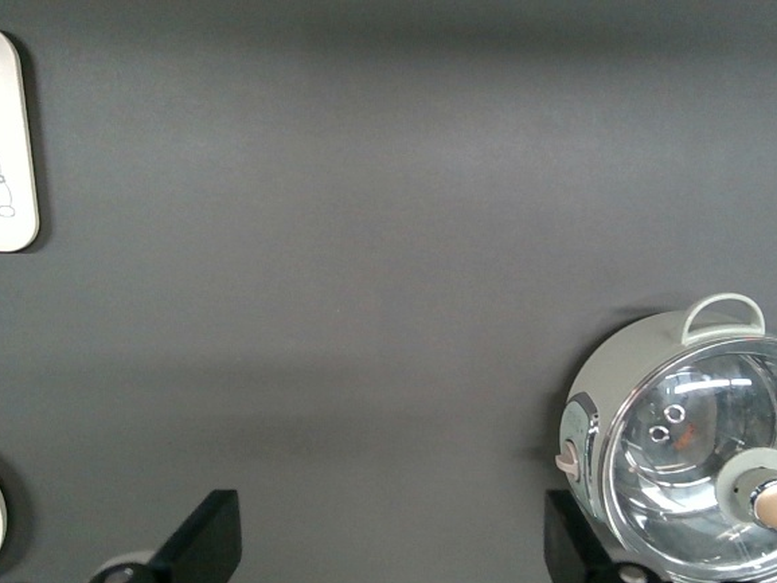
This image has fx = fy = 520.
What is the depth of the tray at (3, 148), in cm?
51.5
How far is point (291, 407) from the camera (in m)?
0.584
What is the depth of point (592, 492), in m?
0.475
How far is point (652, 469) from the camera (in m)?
0.483
